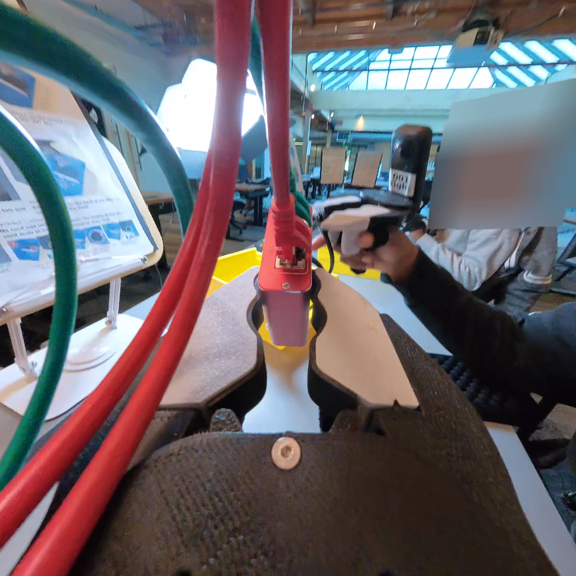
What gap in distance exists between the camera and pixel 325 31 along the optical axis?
13.228ft

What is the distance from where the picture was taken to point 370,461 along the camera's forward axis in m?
0.05

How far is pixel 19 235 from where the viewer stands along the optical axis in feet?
0.99

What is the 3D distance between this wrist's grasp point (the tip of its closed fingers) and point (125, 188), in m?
0.45

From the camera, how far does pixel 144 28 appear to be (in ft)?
13.77

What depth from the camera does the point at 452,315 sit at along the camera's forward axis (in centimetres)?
38.1

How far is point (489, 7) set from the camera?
329.4 cm

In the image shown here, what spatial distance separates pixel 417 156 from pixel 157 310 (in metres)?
0.34

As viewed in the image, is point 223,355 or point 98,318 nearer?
point 223,355

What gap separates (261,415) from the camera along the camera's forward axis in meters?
0.35

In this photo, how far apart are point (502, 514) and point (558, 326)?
48.1 centimetres

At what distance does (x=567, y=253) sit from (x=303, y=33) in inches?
218.72

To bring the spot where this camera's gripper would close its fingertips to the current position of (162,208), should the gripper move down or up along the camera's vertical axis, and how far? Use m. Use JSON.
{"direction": "up", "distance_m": 0.643}

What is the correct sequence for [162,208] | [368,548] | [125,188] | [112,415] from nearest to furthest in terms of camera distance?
1. [368,548]
2. [112,415]
3. [125,188]
4. [162,208]

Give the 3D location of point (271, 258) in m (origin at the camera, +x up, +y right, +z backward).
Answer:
(0.014, -0.007, -0.112)

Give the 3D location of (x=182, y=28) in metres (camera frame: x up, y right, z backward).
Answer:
(4.667, -1.901, -4.344)

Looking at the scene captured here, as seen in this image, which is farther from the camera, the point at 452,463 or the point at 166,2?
the point at 166,2

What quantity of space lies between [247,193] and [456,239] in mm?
2883

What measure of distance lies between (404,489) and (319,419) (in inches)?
13.49

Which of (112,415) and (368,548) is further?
(112,415)

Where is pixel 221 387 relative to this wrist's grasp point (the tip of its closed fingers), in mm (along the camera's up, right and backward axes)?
(-37, -18, 78)

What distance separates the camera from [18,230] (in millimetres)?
302

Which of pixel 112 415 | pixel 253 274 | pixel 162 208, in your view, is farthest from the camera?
pixel 162 208

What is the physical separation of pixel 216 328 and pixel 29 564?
0.191 ft

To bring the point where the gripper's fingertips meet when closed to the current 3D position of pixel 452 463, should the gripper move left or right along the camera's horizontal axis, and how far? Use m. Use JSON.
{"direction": "right", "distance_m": 0.036}

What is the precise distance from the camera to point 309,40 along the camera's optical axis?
4.16 m

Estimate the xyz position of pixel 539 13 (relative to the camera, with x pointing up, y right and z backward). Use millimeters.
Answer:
(3675, 3362, -3230)
